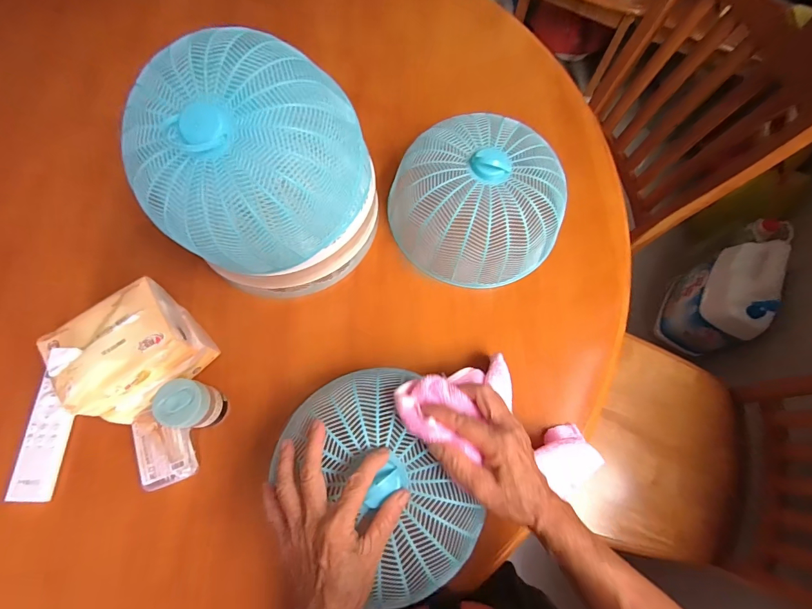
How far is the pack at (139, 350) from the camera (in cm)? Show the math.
Opposite edges: (62, 406), (188, 311)
Physical span ≈ 17.7 cm
Span in the image = √((188 − 62)² + (406 − 311)²) = 158 px
Focal length ≈ 400 px
Depth = focal length × physical span / span in the image = 400 × 17.7 / 158 = 44.8 cm
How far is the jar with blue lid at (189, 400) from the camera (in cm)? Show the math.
Opposite edges: (150, 405), (228, 405)
Physical span ≈ 8.6 cm
Span in the image = 228 − 150 = 78 px
Depth = focal length × physical span / span in the image = 400 × 8.6 / 78 = 44.1 cm
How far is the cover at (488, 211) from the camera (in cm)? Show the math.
Opposite edges: (388, 201), (567, 201)
Physical span ≈ 23.5 cm
Span in the image = 567 − 388 = 179 px
Depth = focal length × physical span / span in the image = 400 × 23.5 / 179 = 52.5 cm
